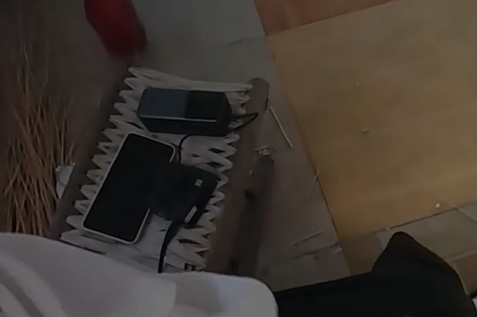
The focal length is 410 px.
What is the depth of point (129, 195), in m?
0.587
